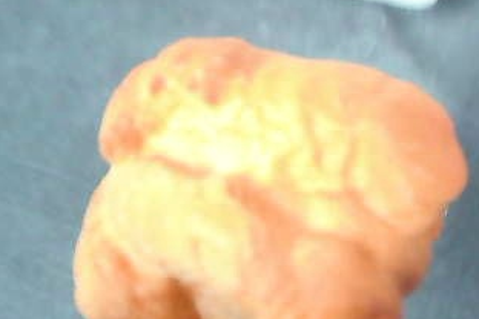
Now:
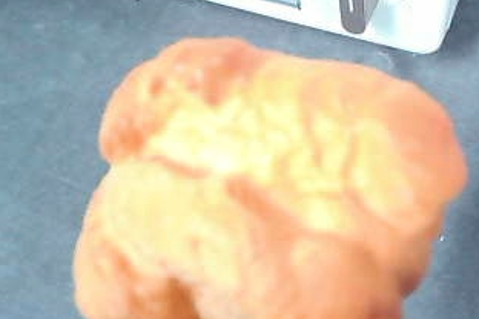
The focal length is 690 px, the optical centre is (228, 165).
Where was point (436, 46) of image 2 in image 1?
[433, 1]
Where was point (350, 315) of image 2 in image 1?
moved
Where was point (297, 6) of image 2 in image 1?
out of view
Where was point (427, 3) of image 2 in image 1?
out of view
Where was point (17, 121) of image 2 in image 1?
out of view
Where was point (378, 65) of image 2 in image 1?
[370, 23]
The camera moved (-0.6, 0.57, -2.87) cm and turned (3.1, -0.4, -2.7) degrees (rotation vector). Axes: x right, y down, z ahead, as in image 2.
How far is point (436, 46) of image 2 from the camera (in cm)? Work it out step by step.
Match in image 1: (433, 1)
Lens distortion: small
With the camera's turn undone = (433, 1) rotated by (-3.1, 0.4, 2.7) degrees = (443, 49)
Shift in x = 443 - 436 = 7 px, too small to triangulate
Depth by eye ≈ 30.4 cm
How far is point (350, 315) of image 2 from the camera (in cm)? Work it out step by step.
Match in image 1: it moved, so can't triangulate
Depth by eye ≈ 8.2 cm
